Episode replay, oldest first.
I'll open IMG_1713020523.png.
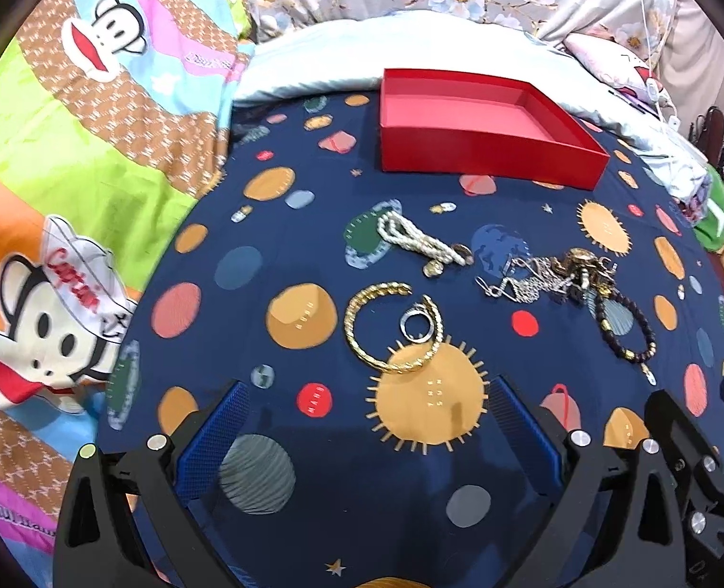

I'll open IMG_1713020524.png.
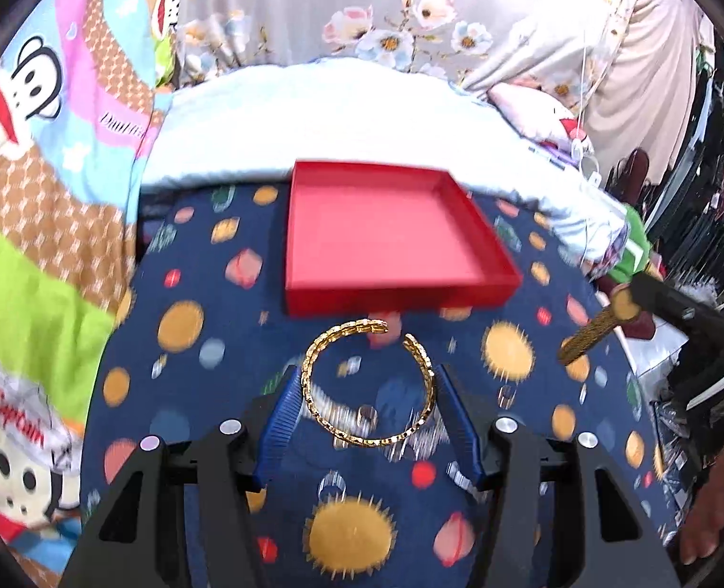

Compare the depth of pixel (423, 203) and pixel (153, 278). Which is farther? Pixel (423, 203).
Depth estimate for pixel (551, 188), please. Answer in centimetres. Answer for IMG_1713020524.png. 53.9cm.
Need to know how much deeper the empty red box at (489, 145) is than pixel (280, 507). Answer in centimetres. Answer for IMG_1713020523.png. 9.7cm.
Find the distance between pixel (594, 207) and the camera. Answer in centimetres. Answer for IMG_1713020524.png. 56.4cm.
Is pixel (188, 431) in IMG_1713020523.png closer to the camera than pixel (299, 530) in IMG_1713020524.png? Yes.
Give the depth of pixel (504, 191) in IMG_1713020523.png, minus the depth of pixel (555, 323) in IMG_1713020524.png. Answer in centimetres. -8.1cm.
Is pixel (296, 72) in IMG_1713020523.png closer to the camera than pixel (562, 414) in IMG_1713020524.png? No.
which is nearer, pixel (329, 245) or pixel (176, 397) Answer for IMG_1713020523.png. Pixel (176, 397).
